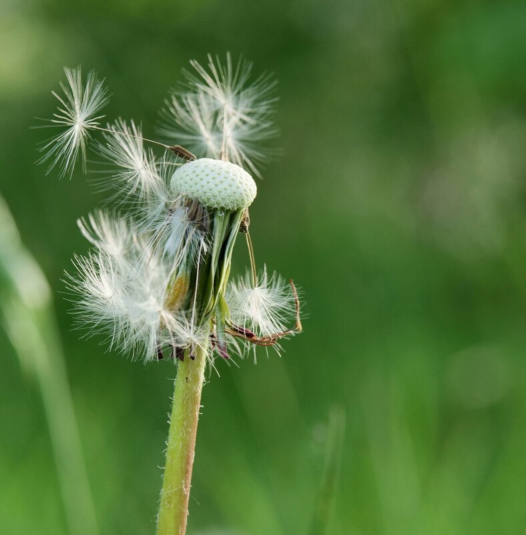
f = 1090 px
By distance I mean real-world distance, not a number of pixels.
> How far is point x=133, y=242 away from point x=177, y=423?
0.034m.
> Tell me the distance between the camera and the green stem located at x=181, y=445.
0.127m.
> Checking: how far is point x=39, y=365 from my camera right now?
0.141m.
